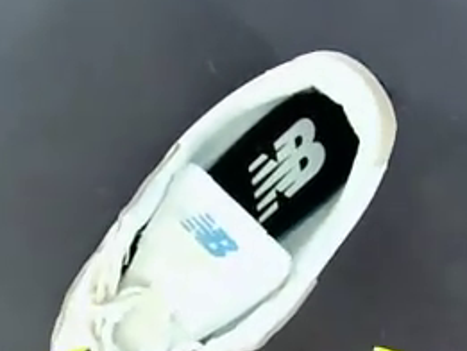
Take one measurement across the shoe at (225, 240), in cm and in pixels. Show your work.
True size ≈ 9.0 cm
Edge pixels: (145, 179), (303, 300)
Size in the image = √((303 - 145)² + (300 - 179)²) = 199 px
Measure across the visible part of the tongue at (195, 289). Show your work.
True size ≈ 5.6 cm
Edge pixels: (141, 236), (229, 323)
Size in the image = √((229 - 141)² + (323 - 236)²) = 124 px
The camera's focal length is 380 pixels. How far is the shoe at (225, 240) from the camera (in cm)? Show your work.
Depth = focal length × true size / size in the image = 380 × 9.0 / 199 = 17.2 cm
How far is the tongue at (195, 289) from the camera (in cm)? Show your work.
Depth = focal length × true size / size in the image = 380 × 5.6 / 124 = 17.2 cm
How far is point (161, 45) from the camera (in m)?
0.258
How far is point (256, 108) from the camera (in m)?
0.178
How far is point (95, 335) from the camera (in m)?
0.191
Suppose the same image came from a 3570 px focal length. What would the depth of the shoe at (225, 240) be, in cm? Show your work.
Depth = focal length × true size / size in the image = 3570 × 9.0 / 199 = 161.5 cm
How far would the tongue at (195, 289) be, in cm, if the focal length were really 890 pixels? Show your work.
Depth = focal length × true size / size in the image = 890 × 5.6 / 124 = 40.2 cm
